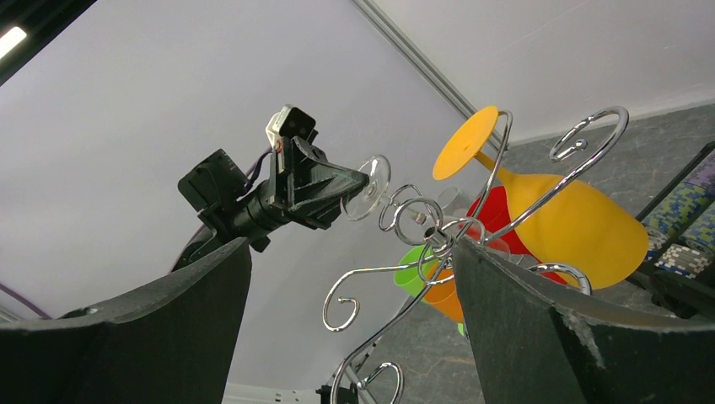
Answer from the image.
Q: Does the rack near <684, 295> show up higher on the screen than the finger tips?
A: No.
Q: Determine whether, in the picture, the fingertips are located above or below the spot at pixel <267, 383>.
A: The fingertips appear above the spot at pixel <267, 383> in the picture.
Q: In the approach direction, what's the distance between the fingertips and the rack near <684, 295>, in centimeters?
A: 7 centimeters.
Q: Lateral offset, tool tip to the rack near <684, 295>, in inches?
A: Estimate: 13 inches to the right.
